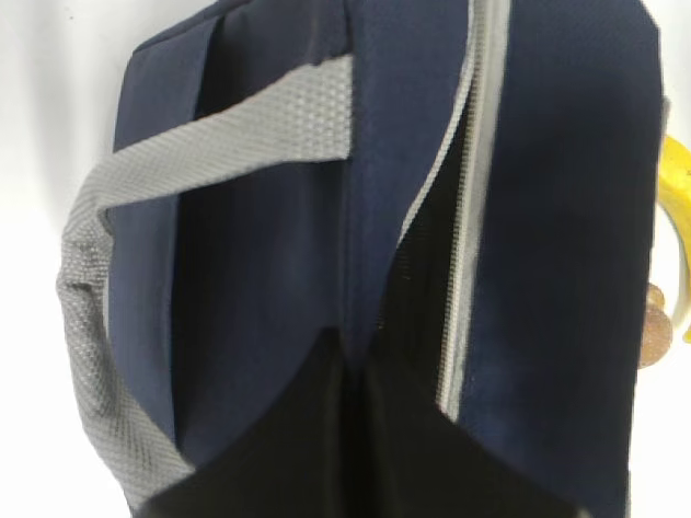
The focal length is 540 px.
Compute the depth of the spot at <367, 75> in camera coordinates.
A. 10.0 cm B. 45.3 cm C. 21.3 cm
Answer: A
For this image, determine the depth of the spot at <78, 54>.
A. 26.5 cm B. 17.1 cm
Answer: A
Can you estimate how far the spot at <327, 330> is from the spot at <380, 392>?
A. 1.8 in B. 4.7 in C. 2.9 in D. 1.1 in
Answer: D
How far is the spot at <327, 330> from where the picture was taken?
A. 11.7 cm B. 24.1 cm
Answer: A
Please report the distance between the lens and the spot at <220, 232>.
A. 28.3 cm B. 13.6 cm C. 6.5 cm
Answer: B
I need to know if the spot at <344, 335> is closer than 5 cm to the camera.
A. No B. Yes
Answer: A
